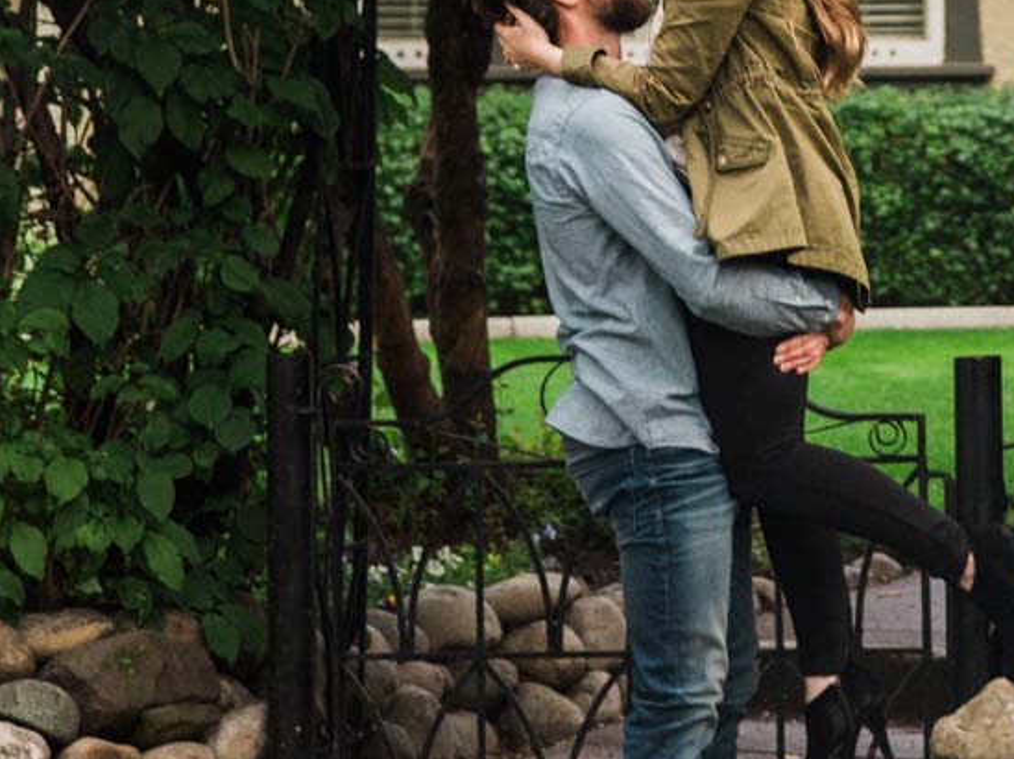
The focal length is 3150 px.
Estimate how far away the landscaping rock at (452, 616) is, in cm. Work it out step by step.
Edge pixels: (413, 622), (501, 623)
Physical size ~ 24.3 cm
Apparent size = sqrt((501 - 413)**2 + (623 - 622)**2) = 88 px
Distance = focal length * physical size / apparent size = 3150 * 24.3 / 88 = 869.8 cm
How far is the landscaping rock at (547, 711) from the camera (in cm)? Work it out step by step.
Edge pixels: (507, 706), (579, 731)
Physical size ~ 20.0 cm
Apparent size = sqrt((579 - 507)**2 + (731 - 706)**2) = 76 px
Distance = focal length * physical size / apparent size = 3150 * 20.0 / 76 = 828.9 cm
